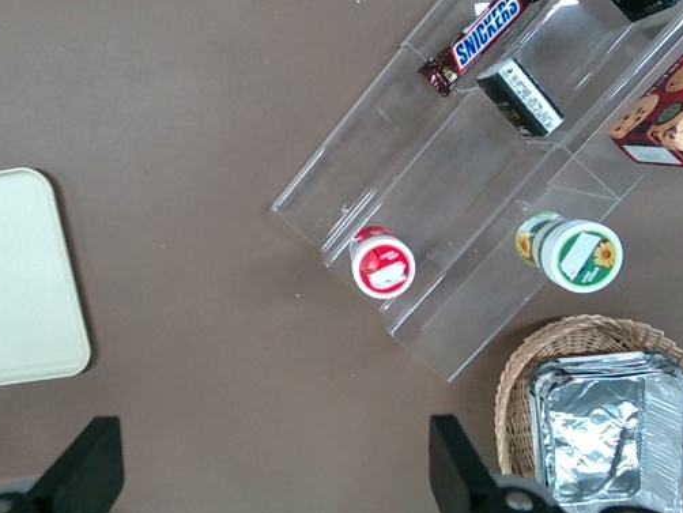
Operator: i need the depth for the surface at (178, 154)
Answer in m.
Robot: around 0.581 metres
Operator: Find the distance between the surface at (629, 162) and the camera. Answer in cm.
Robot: around 55.4 centimetres
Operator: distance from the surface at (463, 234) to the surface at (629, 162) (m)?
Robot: around 0.175 metres
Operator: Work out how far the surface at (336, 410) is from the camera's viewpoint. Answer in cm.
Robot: around 65.5 centimetres
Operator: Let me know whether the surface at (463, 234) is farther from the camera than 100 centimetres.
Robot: no
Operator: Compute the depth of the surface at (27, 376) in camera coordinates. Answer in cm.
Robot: around 63.5 centimetres
